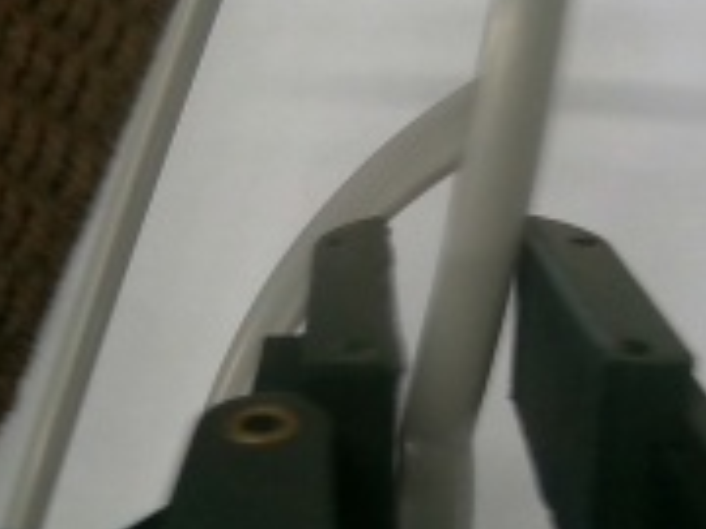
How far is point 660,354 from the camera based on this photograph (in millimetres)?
76

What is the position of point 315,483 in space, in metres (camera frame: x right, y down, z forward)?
(-0.003, 0.017, 0.067)

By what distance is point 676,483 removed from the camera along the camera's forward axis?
0.236ft

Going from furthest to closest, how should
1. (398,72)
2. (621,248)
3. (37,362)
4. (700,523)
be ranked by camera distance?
1. (37,362)
2. (398,72)
3. (621,248)
4. (700,523)

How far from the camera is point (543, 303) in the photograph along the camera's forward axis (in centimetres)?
9.4

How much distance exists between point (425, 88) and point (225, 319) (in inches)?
3.82

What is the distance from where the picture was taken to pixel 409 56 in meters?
0.275

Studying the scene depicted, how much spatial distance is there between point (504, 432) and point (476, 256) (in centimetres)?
13.8

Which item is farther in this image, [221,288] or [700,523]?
[221,288]

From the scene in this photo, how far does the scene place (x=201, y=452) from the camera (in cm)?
7.0

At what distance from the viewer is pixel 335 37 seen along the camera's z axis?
291mm

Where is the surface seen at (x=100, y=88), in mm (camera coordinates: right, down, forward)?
(-88, -62, 300)

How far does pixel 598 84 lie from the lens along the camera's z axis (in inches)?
9.67

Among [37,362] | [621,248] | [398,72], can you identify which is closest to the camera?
[621,248]

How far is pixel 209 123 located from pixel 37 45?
6.1cm

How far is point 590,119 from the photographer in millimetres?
243

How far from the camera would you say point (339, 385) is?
0.257ft

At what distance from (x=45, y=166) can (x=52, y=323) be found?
5.5 cm

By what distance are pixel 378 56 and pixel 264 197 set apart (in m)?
0.060

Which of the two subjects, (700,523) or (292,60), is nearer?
(700,523)

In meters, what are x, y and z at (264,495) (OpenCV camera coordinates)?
(-0.007, 0.018, 0.066)

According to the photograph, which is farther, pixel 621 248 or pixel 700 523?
pixel 621 248

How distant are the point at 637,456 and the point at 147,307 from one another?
22.8 cm
